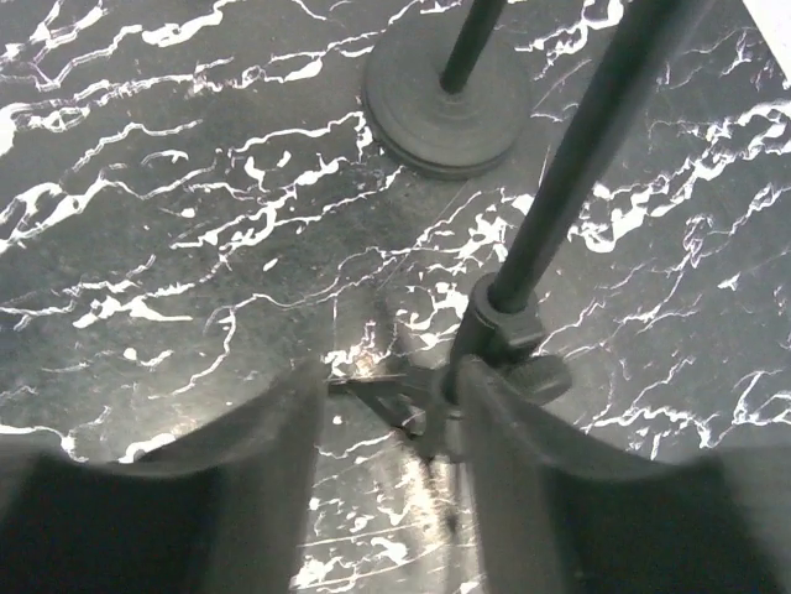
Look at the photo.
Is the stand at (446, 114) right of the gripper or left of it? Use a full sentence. Relative to the end effector, the stand at (446, 114) falls on the right.
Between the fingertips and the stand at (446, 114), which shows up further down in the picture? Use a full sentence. In the picture, the fingertips appear further down.
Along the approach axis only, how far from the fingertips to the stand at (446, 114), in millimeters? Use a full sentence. Depth-wise, along the approach, the stand at (446, 114) lies in front of the fingers by 209 mm.
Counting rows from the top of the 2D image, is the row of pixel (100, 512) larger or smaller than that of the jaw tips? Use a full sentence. The row number is larger for pixel (100, 512).
